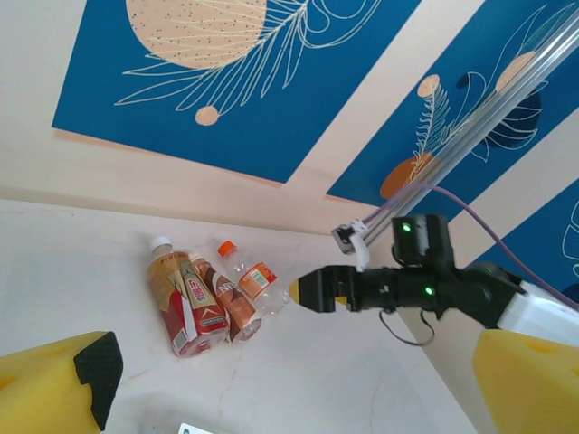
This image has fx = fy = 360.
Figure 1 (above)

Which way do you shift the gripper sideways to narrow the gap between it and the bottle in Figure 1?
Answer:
left
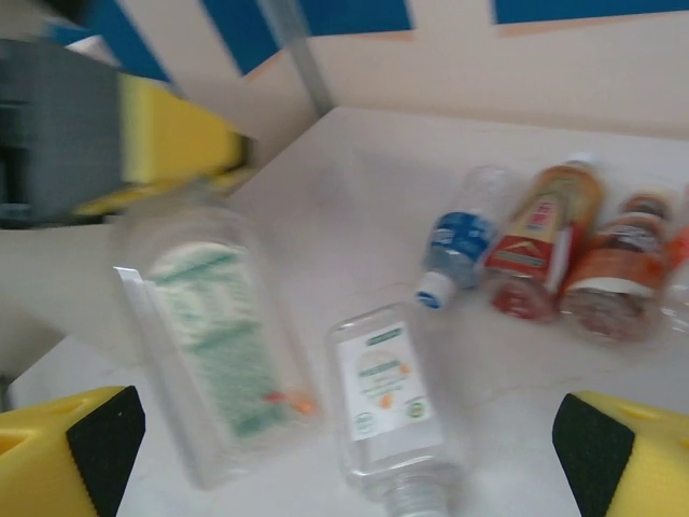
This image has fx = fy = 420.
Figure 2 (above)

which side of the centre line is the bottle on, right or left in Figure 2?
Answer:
right
